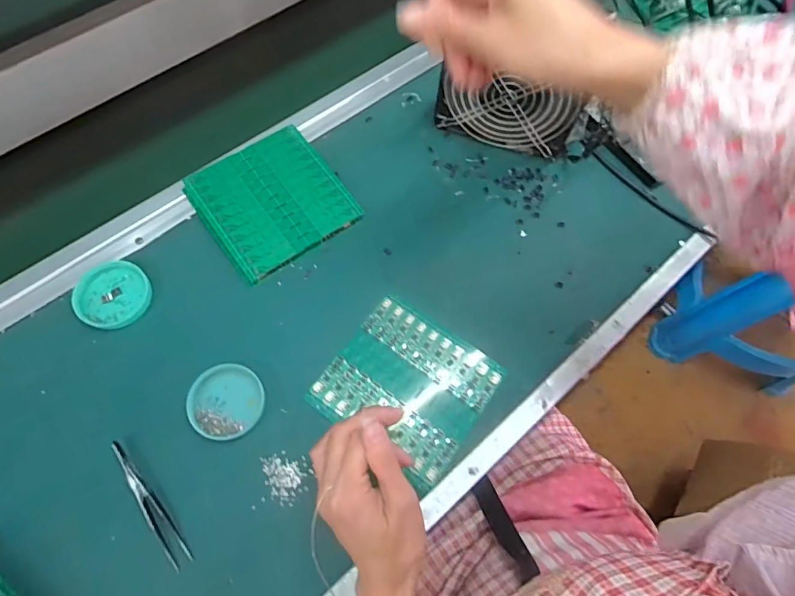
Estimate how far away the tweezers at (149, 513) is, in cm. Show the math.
Edge pixels: (115, 440), (188, 559)
Real size across the view ≈ 11.5 cm
Apparent size = √((188 - 115)² + (559 - 440)²) = 140 px
Focal length ≈ 460 px
Depth = focal length · real size / apparent size = 460 · 11.5 / 140 = 37.8 cm
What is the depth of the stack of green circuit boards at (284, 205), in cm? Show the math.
Edge pixels: (213, 236), (329, 166)
Real size across the view ≈ 14.4 cm
Apparent size = √((329 - 213)² + (236 - 166)²) = 135 px
Depth = focal length · real size / apparent size = 460 · 14.4 / 135 = 49.1 cm
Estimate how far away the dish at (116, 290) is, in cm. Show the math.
Edge pixels: (71, 294), (152, 294)
Real size across the view ≈ 7.9 cm
Apparent size = 152 - 71 = 81 px
Depth = focal length · real size / apparent size = 460 · 7.9 / 81 = 44.9 cm
